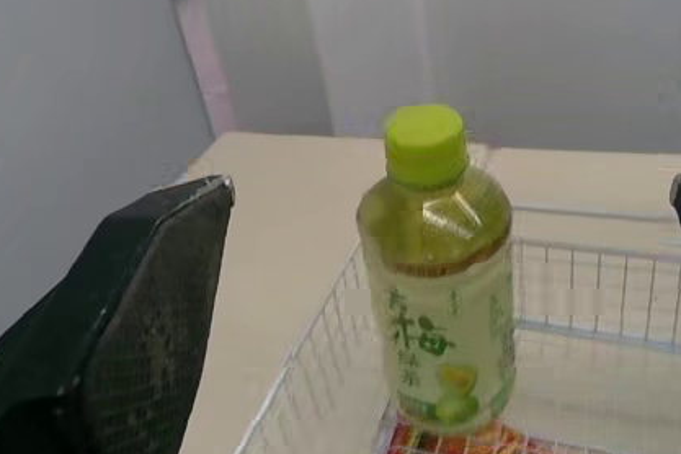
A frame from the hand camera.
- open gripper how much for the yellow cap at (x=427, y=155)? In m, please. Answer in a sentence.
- Width-wise, the yellow cap at (x=427, y=155) comes in at 0.029 m.
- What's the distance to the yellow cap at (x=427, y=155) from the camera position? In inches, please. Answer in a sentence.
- The yellow cap at (x=427, y=155) has a depth from the camera of 8.9 in.
